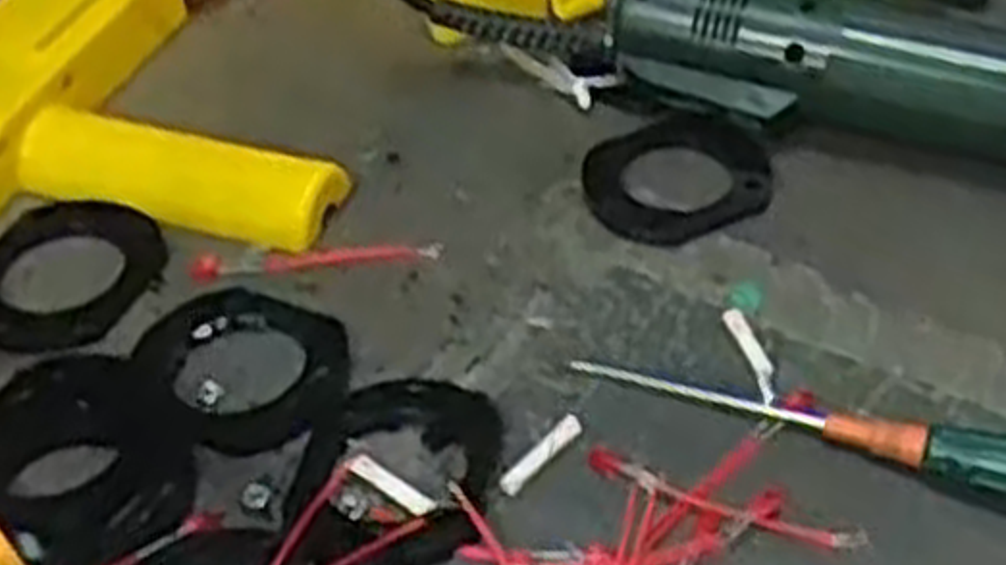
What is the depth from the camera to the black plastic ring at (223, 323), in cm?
42.0
